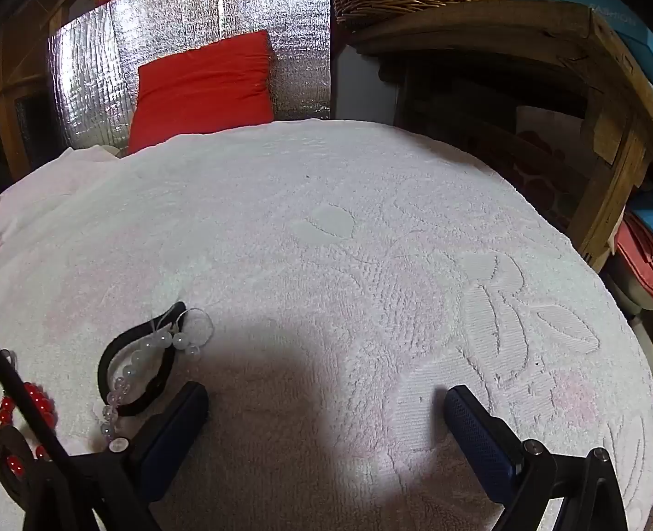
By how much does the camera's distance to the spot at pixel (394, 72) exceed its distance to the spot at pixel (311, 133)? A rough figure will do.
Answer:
36 cm
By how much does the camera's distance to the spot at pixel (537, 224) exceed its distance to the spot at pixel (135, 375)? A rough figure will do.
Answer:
13 cm
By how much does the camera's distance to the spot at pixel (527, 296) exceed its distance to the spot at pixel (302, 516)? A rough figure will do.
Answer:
8 cm
